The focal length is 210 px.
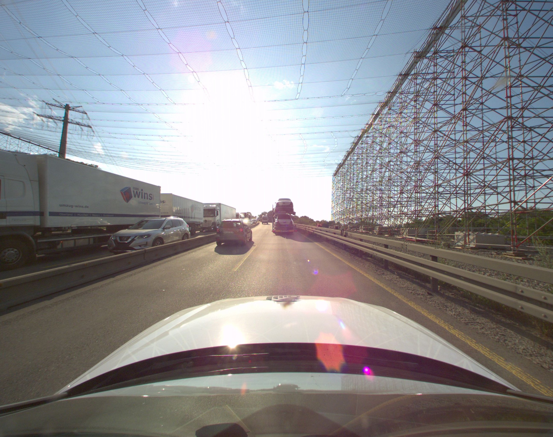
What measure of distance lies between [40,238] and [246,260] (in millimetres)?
7659

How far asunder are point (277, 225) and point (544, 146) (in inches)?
773

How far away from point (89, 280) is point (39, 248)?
4543 millimetres

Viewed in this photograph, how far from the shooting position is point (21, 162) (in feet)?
22.9

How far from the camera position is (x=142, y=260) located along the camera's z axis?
720 centimetres

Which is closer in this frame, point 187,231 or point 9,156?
point 9,156

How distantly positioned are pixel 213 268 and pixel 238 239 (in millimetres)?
4931

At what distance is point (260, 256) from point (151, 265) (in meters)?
3.85

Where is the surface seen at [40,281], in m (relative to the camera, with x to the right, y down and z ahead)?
(-4.81, 1.27, 4.15)

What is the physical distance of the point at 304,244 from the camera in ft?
40.8

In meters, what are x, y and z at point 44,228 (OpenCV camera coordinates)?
(-9.44, 0.45, 8.29)

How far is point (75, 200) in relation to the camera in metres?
8.66

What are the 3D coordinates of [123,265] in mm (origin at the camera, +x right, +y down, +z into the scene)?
(-4821, 1480, 6361)

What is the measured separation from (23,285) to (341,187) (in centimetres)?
5191

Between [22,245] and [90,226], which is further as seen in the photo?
[90,226]

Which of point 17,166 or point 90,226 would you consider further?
point 90,226

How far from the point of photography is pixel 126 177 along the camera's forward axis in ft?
38.1

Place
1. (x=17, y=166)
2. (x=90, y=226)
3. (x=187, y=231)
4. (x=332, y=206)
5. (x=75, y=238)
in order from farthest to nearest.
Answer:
(x=332, y=206) > (x=187, y=231) > (x=90, y=226) > (x=75, y=238) > (x=17, y=166)

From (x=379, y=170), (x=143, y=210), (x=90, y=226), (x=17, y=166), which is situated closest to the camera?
(x=17, y=166)

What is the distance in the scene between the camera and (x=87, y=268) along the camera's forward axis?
517 cm

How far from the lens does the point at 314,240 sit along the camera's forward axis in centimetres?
1486

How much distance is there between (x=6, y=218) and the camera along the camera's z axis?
6.45 meters

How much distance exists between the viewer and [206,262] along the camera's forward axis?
7302mm
